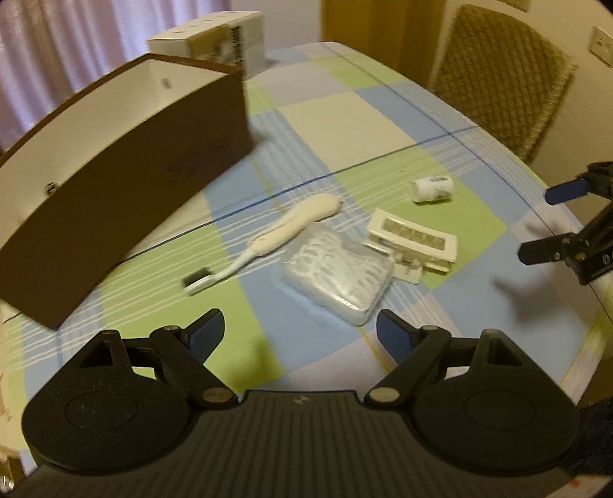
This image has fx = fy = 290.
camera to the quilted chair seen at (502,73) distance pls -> Its depth is about 56.9 centimeters.
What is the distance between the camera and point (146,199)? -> I'd say 25.5 centimeters.
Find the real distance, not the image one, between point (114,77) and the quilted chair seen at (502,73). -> Approximately 95.0 centimeters.
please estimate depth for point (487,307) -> Depth: 22.5 centimeters.
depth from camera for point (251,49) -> 44.1 centimeters, roughly.
